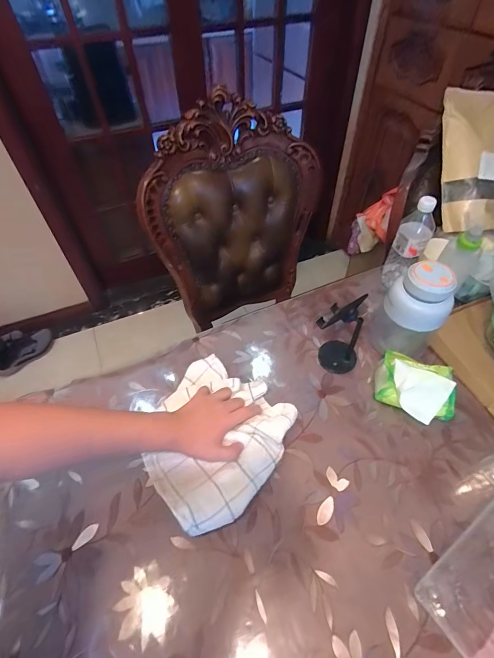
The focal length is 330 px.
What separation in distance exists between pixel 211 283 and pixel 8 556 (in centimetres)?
77.5

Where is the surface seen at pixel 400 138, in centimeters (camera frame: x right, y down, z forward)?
(71.1, -88.3, 153.3)

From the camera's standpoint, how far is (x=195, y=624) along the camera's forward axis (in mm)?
442

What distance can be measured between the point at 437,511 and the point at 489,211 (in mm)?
663

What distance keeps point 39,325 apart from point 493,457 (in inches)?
78.62

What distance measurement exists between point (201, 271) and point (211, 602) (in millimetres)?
787

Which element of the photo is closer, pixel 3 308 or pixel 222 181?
pixel 222 181

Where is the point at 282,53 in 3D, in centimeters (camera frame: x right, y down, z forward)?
(18.4, -141.2, 169.6)

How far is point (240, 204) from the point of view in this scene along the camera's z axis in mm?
937

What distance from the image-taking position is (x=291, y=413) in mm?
593

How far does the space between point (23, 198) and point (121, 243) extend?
0.506m

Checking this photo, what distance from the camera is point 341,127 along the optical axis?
1.676 metres

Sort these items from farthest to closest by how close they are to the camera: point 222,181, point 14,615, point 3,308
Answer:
point 3,308, point 222,181, point 14,615

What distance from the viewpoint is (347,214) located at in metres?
2.015

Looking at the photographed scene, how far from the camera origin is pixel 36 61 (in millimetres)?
1320

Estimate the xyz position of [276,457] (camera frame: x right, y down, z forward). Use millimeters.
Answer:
(51, 219, 566)

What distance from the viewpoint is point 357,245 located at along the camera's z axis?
154.6cm

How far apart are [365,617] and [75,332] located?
1.795m

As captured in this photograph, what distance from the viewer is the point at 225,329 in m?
0.757

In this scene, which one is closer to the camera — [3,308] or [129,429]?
[129,429]

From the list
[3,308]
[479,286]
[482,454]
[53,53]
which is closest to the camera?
[482,454]

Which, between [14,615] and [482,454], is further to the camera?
[482,454]

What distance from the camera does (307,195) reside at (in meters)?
0.970
